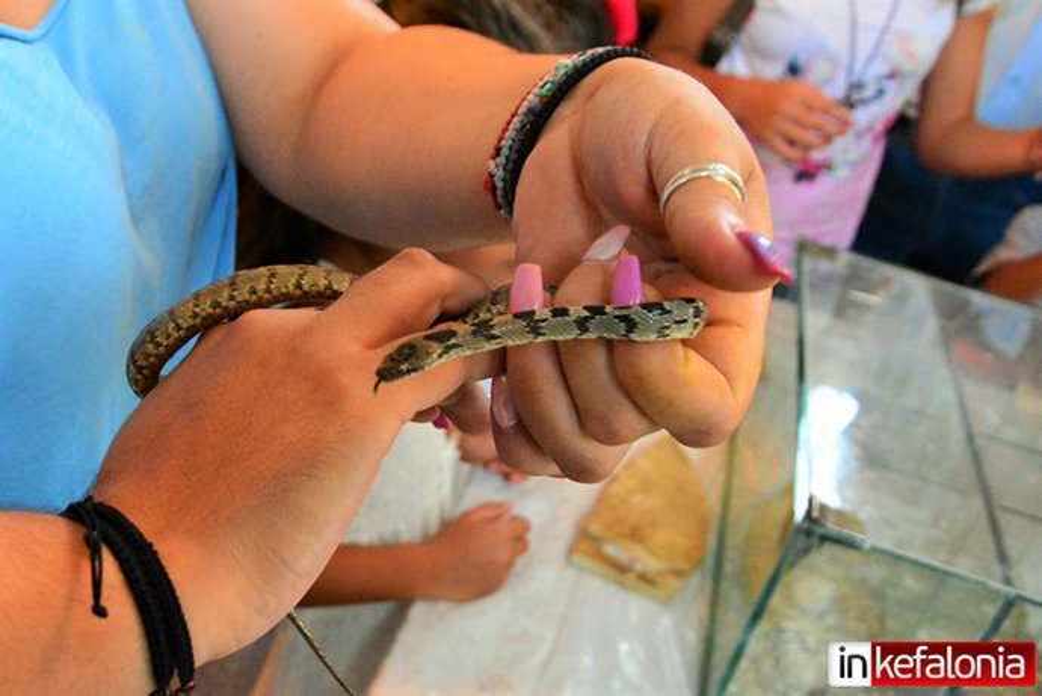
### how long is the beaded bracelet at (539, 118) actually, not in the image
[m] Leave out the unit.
0.064

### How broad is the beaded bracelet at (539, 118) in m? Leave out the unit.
0.011

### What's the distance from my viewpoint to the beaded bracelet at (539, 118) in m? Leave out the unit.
0.386

